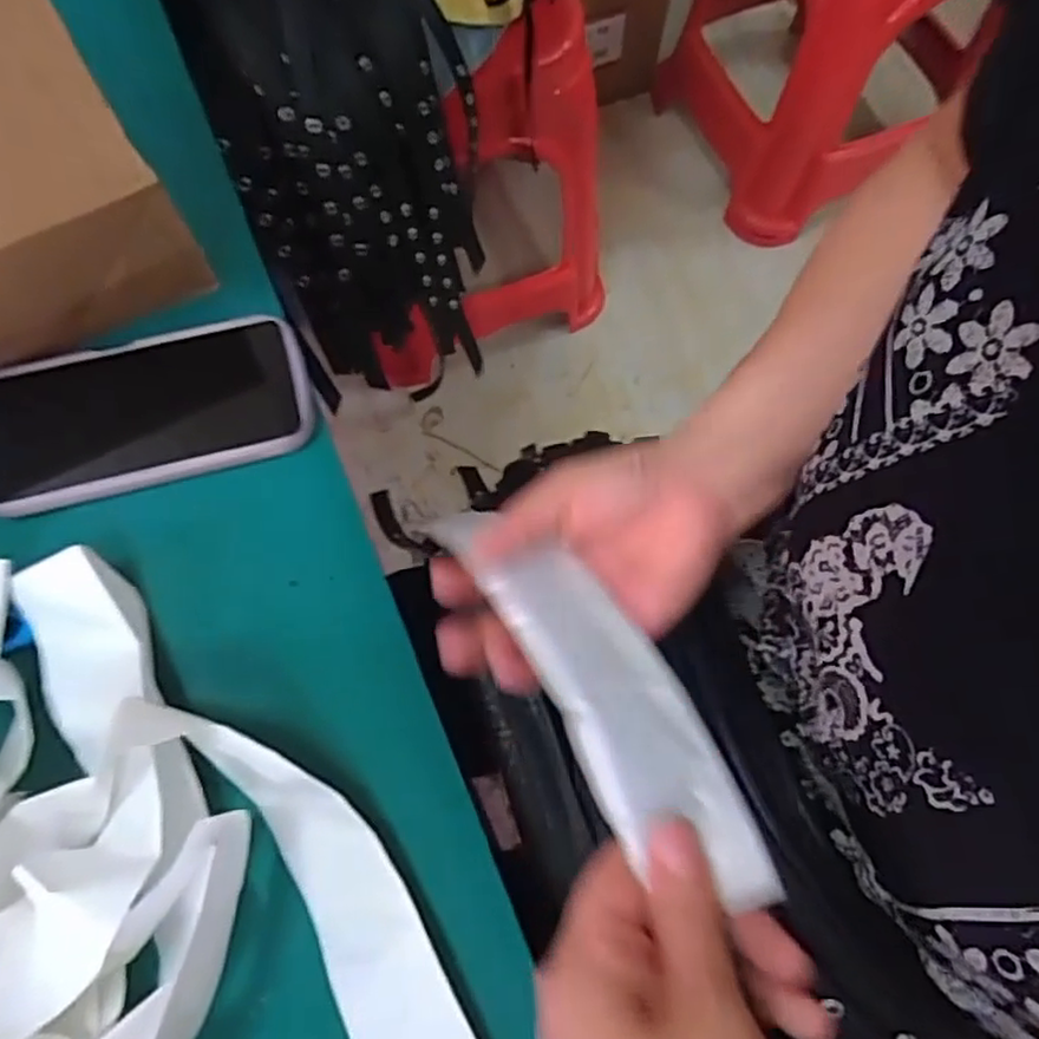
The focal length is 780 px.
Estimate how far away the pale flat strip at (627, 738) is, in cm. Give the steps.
Edges: (491, 513), (733, 914)
Physical size ≈ 17.9 cm
Size in pixels = √((733 - 491)² + (914 - 513)²) = 468 px
Distance = focal length × physical size / size in pixels = 780 × 17.9 / 468 = 29.8 cm
